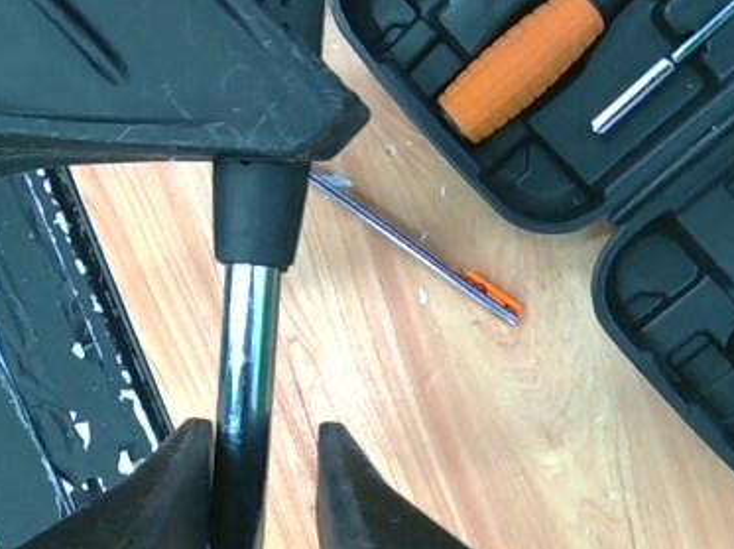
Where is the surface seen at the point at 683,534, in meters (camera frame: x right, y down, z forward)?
(0.139, 0.114, 0.340)

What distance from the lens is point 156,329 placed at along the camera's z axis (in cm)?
36.3

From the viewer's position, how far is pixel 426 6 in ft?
1.02

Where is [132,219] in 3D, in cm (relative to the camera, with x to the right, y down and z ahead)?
(-11.1, -2.6, 35.7)

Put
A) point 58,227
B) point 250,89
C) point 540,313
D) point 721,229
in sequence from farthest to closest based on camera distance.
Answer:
point 58,227 > point 540,313 > point 721,229 > point 250,89

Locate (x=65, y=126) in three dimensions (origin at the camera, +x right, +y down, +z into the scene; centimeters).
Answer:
(-4.9, -2.4, 12.3)

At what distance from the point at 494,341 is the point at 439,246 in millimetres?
48

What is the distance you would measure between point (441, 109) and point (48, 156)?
0.607 feet

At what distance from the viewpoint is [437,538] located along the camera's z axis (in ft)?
0.29

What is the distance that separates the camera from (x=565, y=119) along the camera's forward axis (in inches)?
12.16

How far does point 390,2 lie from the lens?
318mm

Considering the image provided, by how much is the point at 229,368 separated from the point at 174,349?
0.798 ft

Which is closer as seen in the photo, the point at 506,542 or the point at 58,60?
the point at 58,60

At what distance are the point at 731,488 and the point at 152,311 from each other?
27.1 centimetres

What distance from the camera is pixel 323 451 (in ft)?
0.41

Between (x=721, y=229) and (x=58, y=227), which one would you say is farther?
(x=58, y=227)

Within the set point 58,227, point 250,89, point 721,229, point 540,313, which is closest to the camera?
point 250,89

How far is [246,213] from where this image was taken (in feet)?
0.42

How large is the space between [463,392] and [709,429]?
9.9 centimetres

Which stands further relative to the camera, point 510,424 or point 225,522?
point 510,424

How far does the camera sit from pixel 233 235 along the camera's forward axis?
0.427ft

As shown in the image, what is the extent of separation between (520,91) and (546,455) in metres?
0.16

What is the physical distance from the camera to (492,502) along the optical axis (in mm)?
351
